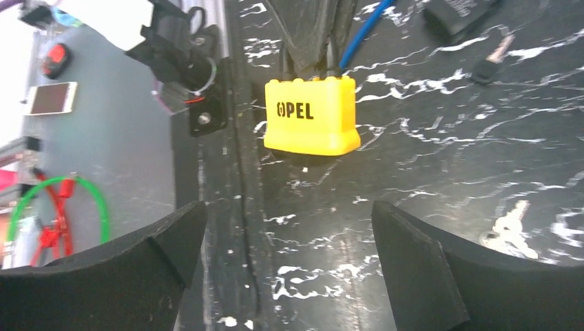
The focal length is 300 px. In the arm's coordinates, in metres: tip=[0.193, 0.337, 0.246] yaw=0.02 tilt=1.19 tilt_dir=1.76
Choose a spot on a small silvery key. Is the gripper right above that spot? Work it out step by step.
Small silvery key: at (508, 225)
Where the gripper would land: (360, 232)
Error right in the image: about 0.149 m
Error up in the image: about 0.001 m
Image right, in the arm's axes = (cos(yaw), sin(yaw)) = (cos(0.02), sin(0.02)) = (1.000, 0.020)
Image up, in the arm's axes = (-sin(yaw), cos(yaw)) = (-0.020, 1.000)
Move = error right * image right + error up * image up = 0.149 * (1.000, 0.020) + 0.001 * (-0.020, 1.000) = (0.149, 0.004) m
Target = tip + move = (0.193, 0.337) + (0.149, 0.004) = (0.342, 0.341) m
Length of the move = sqrt(0.149^2 + 0.004^2) = 0.149 m
Lined up (within 0.02 m)? 0.149 >= 0.02, so no
